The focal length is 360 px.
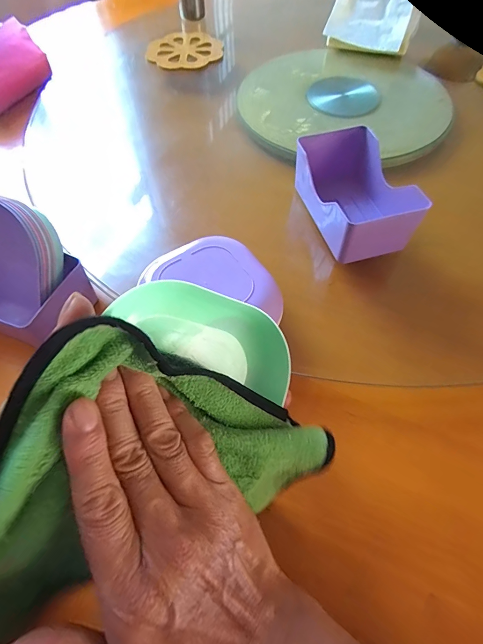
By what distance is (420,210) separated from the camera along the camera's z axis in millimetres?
337

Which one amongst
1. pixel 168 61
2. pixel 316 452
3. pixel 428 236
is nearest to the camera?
pixel 316 452

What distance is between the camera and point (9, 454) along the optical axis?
0.156 meters

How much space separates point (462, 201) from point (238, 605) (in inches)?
19.04

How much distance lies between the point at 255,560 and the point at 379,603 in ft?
0.447

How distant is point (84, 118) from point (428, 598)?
1721 mm

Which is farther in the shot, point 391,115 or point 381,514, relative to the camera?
point 391,115

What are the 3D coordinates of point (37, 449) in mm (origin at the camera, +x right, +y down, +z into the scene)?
(-90, 56, 157)

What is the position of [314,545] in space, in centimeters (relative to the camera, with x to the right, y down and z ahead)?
(5.8, 17.8, 28.3)

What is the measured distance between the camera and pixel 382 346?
368 mm

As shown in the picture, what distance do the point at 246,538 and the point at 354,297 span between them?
286 millimetres

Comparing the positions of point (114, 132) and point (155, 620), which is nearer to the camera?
point (155, 620)

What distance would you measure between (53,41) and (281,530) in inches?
59.25

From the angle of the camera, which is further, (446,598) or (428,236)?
(428,236)

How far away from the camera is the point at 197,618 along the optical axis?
162 mm

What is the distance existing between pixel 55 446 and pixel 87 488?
2.4cm

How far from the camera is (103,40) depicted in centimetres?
124.0

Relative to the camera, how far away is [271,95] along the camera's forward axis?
0.577 m

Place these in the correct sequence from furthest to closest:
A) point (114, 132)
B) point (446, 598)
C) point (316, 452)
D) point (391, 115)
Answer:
point (114, 132) > point (391, 115) > point (446, 598) > point (316, 452)

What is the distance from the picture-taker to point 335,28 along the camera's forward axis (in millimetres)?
606

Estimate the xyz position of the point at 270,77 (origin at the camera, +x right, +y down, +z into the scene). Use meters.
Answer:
(0.049, -0.414, 0.603)

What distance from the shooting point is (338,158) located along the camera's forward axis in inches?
16.69

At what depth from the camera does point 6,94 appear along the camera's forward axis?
61.9 centimetres
